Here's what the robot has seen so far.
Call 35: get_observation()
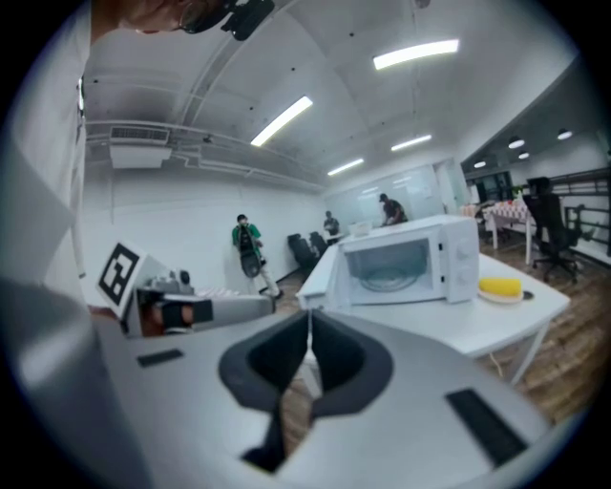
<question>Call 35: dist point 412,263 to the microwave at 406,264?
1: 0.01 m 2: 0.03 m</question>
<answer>2: 0.03 m</answer>
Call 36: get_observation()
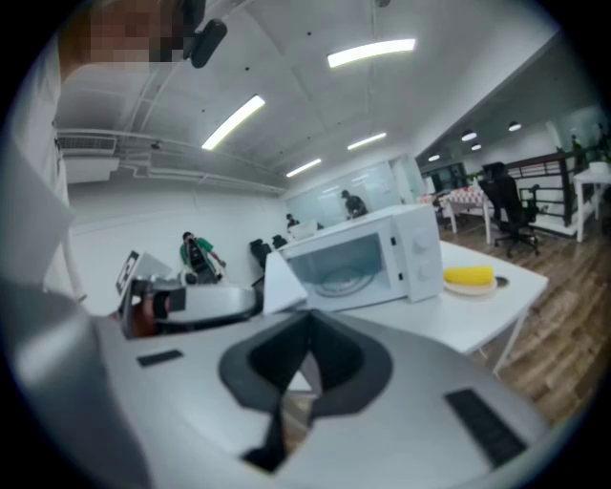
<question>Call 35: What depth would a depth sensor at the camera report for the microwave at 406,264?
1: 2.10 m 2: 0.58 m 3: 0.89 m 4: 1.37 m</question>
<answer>2: 0.58 m</answer>
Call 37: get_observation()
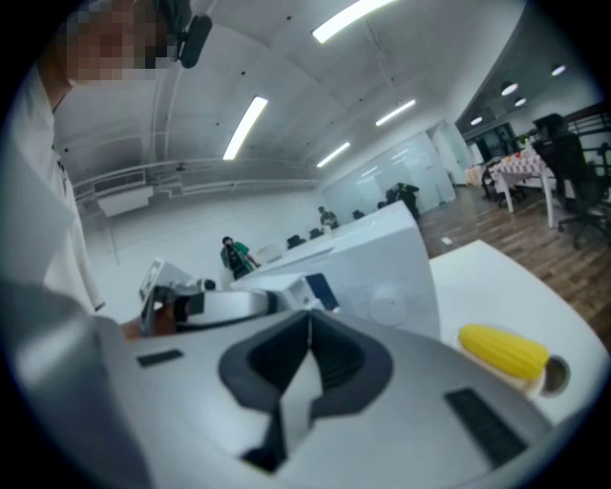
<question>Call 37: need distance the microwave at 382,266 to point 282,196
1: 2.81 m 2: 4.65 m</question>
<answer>2: 4.65 m</answer>
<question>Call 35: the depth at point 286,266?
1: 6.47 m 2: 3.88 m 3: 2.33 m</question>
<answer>2: 3.88 m</answer>
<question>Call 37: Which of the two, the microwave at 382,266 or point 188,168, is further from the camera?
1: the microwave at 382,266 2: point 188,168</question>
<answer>2: point 188,168</answer>
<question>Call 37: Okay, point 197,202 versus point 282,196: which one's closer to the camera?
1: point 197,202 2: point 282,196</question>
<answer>1: point 197,202</answer>
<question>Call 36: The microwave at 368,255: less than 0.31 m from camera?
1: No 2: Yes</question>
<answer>1: No</answer>
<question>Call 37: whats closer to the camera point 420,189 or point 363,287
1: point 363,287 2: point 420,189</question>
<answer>1: point 363,287</answer>
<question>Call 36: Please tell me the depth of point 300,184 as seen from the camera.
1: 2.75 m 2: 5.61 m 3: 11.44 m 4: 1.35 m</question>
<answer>2: 5.61 m</answer>
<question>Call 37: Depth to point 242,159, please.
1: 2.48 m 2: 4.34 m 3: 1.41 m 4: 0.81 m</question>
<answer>1: 2.48 m</answer>
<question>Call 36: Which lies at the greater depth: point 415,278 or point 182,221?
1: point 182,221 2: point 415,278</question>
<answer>1: point 182,221</answer>
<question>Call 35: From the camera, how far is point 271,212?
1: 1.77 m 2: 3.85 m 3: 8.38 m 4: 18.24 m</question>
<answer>2: 3.85 m</answer>
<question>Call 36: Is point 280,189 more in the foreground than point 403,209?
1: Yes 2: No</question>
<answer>2: No</answer>
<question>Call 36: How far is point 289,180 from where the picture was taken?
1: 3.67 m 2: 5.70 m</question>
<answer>2: 5.70 m</answer>
